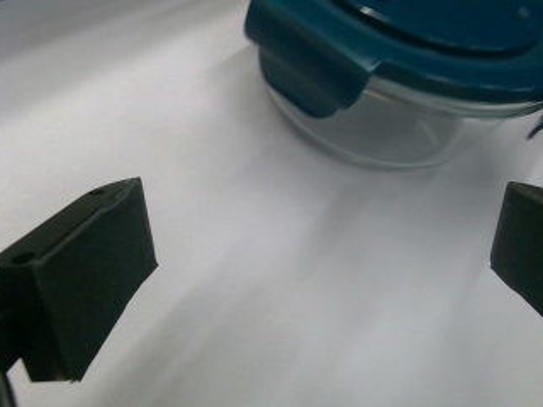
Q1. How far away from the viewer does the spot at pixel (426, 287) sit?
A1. 14.6 cm

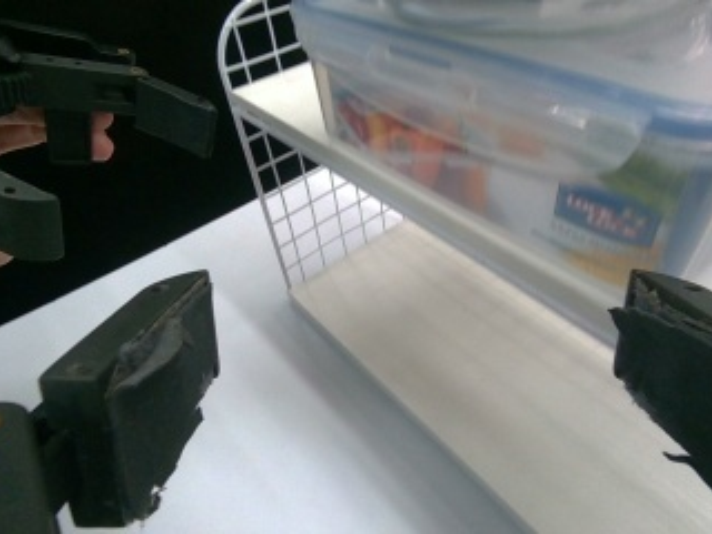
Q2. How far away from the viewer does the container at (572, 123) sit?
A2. 13.1 cm

